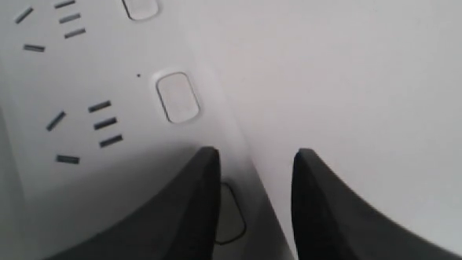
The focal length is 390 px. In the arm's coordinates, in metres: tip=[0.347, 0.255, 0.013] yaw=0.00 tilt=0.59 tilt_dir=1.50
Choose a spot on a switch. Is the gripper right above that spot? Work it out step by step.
Switch: at (230, 214)
Where the gripper would land: (254, 198)
Error right in the picture ≈ -0.008 m
Error up in the picture ≈ -0.005 m
Picture right, in the arm's axes = (cos(yaw), sin(yaw)) = (cos(0.00), sin(0.00)) = (1.000, 0.000)
Picture up, in the arm's axes = (-sin(yaw), cos(yaw)) = (0.000, 1.000)
Move = error right * picture right + error up * picture up = -0.008 * (1.000, 0.000) + (-0.005) * (0.000, 1.000) = (-0.008, -0.005) m
Goal = tip + move = (0.347, 0.255) + (-0.008, -0.005) = (0.339, 0.250) m
Length of the move = sqrt((-0.008)^2 + (-0.005)^2) = 0.009 m
Lined up (within 0.02 m)? 0.009 < 0.02, so yes
